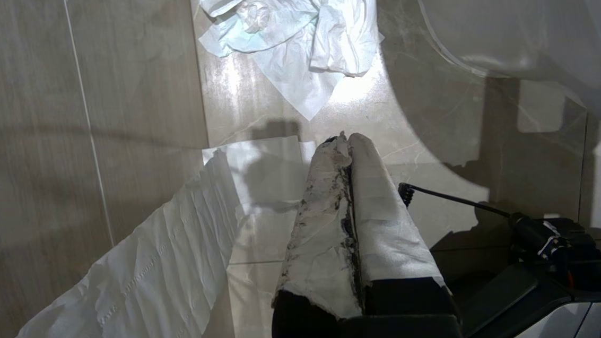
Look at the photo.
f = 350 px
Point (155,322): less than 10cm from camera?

nope

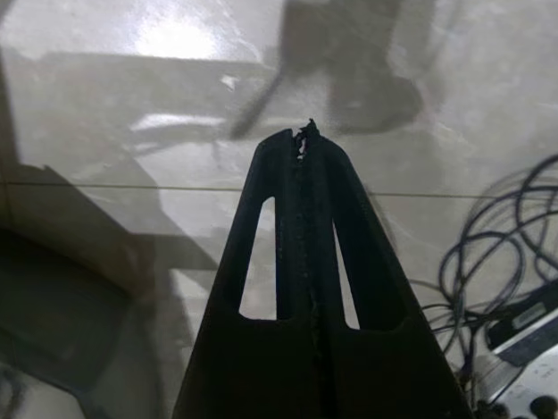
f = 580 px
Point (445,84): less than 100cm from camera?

yep

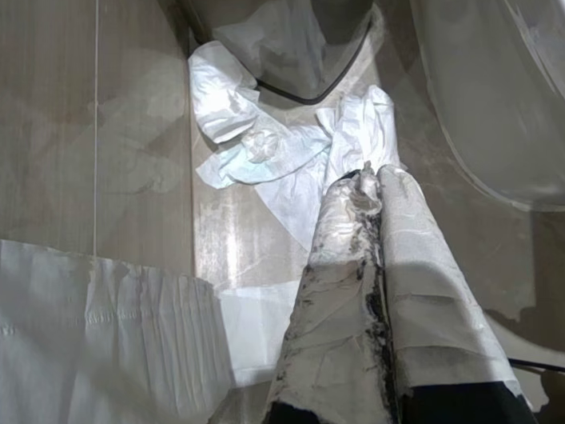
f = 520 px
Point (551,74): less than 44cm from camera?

yep

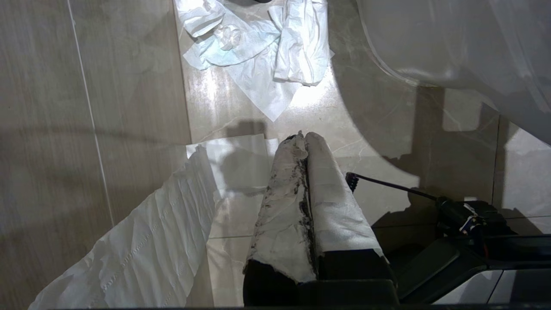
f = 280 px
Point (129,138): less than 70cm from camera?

yep

